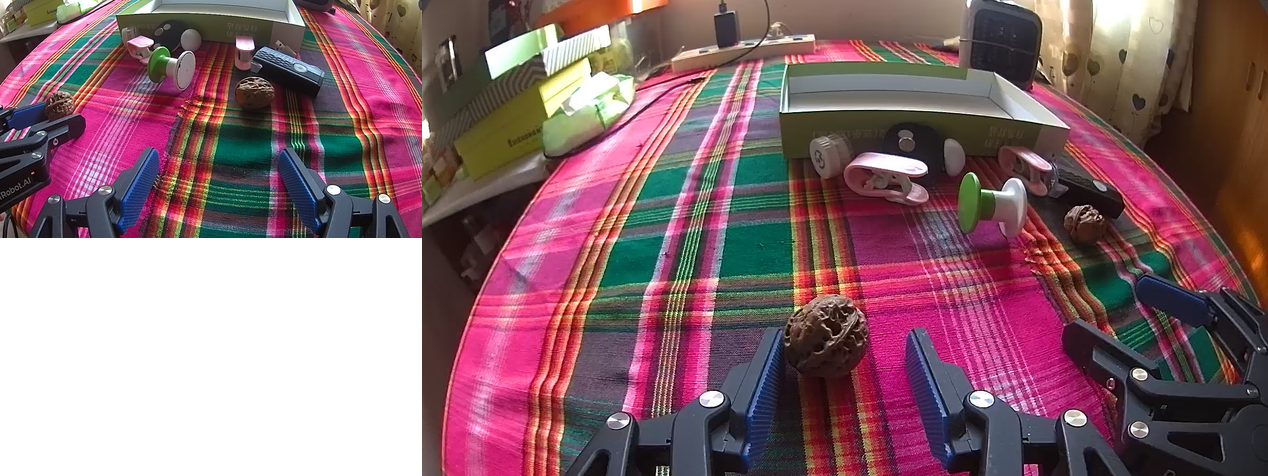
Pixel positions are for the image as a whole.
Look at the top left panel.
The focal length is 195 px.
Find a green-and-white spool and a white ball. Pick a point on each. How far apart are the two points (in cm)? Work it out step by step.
Green-and-white spool: at (171, 68), depth ≈ 15.2 cm
White ball: at (191, 38), depth ≈ 19.7 cm
Gap in the image plane ≈ 4.0 cm
Depth gap = 19.7 − 15.2 = 4.5 cm
Total distance = √(gap in the image plane² + depth gap²) = √(4.0² + 4.5²) = 6.0 cm
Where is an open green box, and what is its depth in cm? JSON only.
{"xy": [212, 27], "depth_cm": 20.9}
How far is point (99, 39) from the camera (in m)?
0.249
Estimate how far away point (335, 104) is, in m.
0.155
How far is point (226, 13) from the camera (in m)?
0.293
